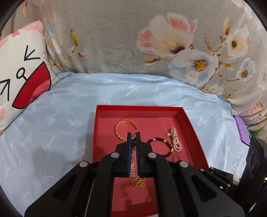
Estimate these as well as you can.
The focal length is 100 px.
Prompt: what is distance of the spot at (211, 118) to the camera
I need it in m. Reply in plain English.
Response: The camera is 0.327 metres from the spot at (211, 118).

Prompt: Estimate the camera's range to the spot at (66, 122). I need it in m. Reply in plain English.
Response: Maybe 0.231 metres.

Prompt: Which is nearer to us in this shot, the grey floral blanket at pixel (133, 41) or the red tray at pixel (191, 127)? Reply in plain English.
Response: The closer one is the red tray.

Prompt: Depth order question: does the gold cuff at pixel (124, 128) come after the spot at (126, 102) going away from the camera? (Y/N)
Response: N.

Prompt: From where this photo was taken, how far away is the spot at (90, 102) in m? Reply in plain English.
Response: Roughly 0.286 metres.

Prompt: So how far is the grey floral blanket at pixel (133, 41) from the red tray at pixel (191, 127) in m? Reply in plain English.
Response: Estimated: 0.310 metres.

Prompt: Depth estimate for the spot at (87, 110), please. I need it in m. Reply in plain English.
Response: That's 0.269 metres.

